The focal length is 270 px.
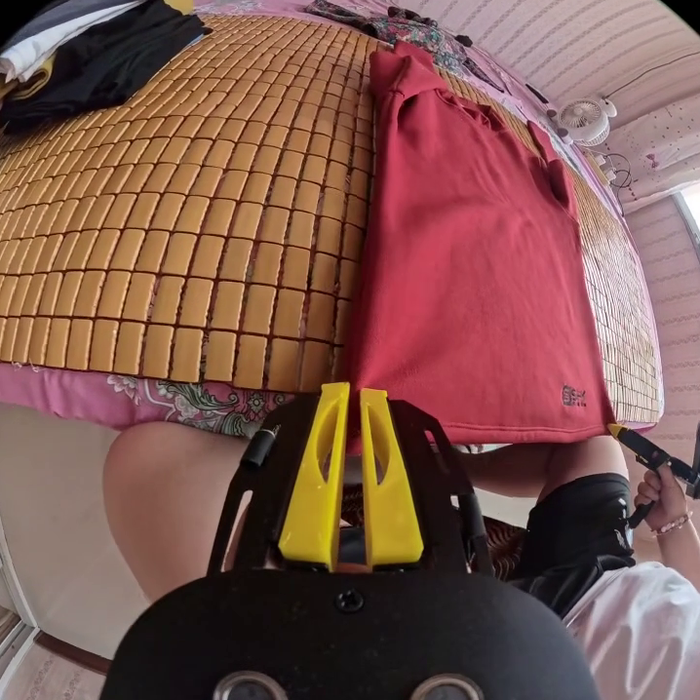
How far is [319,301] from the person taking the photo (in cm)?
21.6

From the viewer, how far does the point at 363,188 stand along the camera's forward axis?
10.27 inches

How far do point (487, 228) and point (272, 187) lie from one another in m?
0.253

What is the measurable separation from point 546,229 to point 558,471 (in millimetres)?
432

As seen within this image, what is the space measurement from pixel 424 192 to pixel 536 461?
0.525 metres

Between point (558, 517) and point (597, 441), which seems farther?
point (597, 441)

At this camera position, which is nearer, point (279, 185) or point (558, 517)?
point (279, 185)

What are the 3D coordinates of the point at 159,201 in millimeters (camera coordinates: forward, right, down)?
(192, -168, -136)

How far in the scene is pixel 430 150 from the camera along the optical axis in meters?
0.300

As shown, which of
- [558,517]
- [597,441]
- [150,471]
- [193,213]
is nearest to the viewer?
[150,471]

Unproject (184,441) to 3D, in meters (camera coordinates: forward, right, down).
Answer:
(0.186, -0.132, 0.068)

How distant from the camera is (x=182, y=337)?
0.586ft

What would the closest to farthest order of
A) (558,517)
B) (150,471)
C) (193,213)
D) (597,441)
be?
(150,471) < (193,213) < (558,517) < (597,441)

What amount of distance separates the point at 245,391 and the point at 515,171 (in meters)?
0.531

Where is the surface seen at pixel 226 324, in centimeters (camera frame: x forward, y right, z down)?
(19.0, -9.0, -2.0)

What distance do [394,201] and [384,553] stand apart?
28.7 centimetres

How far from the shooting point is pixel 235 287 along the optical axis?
19.7 centimetres

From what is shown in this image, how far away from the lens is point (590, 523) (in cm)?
24.9

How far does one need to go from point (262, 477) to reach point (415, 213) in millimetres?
284

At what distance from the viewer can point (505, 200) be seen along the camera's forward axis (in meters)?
0.339

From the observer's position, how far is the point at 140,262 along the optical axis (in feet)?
0.586

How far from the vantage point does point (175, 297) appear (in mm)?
183

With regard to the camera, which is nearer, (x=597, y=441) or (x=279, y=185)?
(x=279, y=185)
